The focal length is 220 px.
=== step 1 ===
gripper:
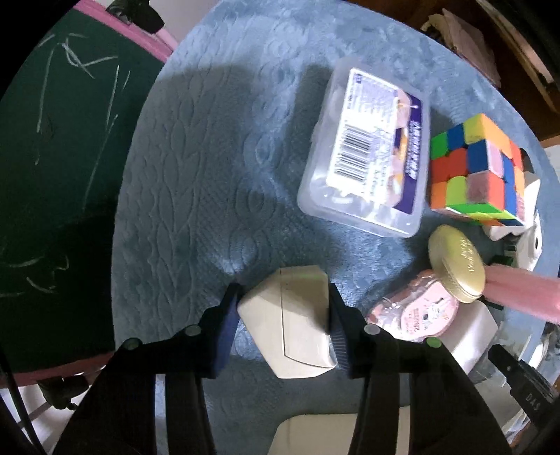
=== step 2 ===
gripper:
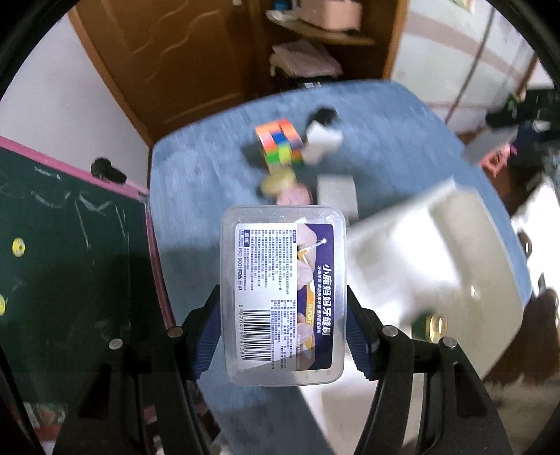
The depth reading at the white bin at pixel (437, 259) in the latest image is 26.1 centimetres.
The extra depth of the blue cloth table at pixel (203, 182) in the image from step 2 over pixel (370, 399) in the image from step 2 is 12.8 centimetres.
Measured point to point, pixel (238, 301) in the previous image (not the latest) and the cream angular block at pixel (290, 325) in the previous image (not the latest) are 3.1 centimetres apart.
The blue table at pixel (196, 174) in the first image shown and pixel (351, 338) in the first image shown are 12.9 centimetres apart.
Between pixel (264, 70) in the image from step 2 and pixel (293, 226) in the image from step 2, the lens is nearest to pixel (293, 226) in the image from step 2.
